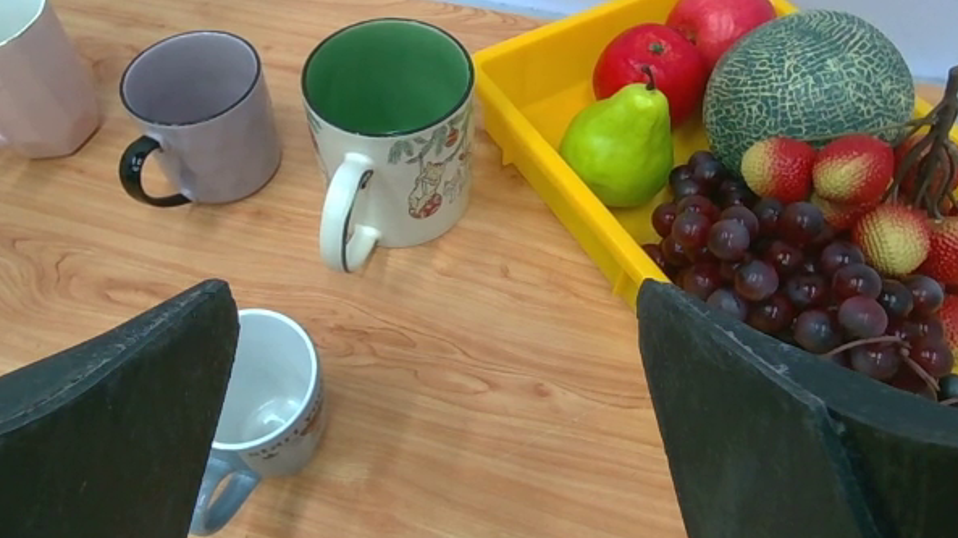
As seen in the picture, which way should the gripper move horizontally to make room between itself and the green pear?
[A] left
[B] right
[A] left
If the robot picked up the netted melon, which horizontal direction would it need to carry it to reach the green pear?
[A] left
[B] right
[A] left
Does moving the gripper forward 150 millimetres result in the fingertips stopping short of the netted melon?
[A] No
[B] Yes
[B] Yes
